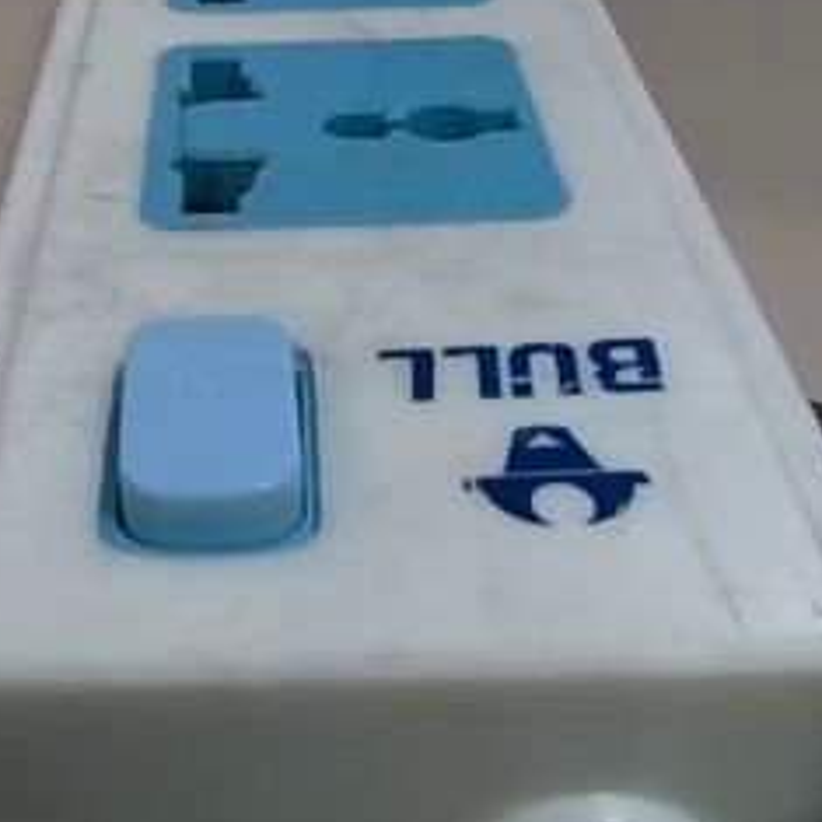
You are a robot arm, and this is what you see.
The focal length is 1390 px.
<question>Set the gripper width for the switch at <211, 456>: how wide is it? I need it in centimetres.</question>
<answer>1.1 centimetres</answer>
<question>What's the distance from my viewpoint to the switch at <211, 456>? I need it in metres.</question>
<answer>0.078 metres</answer>
